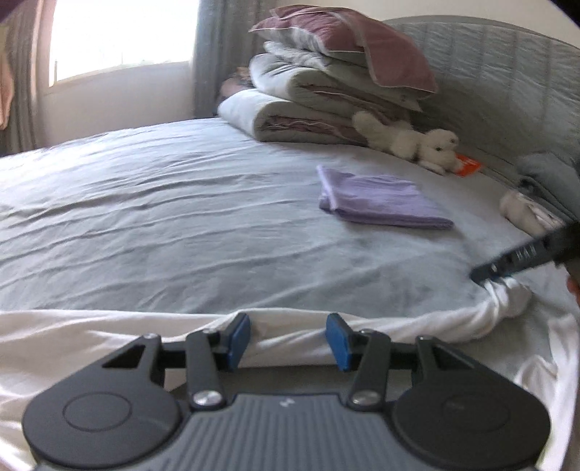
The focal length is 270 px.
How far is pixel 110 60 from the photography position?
5.076ft

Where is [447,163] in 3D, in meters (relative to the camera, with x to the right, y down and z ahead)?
(0.434, -0.246, 0.611)

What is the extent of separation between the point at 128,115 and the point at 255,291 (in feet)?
7.97

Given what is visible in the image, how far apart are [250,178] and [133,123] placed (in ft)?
7.10

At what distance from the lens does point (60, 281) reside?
189 mm

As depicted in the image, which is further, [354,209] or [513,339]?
[354,209]

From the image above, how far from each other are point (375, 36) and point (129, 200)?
70.4cm

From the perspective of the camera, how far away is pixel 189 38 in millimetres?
1800

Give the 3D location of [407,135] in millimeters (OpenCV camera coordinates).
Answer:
(339, -334, 655)

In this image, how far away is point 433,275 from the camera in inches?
9.51

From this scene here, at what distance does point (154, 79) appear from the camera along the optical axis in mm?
1778

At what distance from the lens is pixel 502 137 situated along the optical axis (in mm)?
612

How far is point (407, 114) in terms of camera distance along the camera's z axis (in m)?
0.85

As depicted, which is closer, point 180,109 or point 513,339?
point 513,339

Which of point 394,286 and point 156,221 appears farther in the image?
point 156,221

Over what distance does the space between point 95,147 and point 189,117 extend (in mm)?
1576

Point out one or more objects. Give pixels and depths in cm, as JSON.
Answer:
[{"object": "pillow", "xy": [338, 35], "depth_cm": 50.9}, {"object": "white stuffed toy", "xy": [410, 145], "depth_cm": 64.6}, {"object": "long white garment", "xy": [109, 337], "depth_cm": 12.7}, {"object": "grey bed", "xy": [181, 217], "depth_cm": 30.8}]

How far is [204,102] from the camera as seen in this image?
6.488 ft
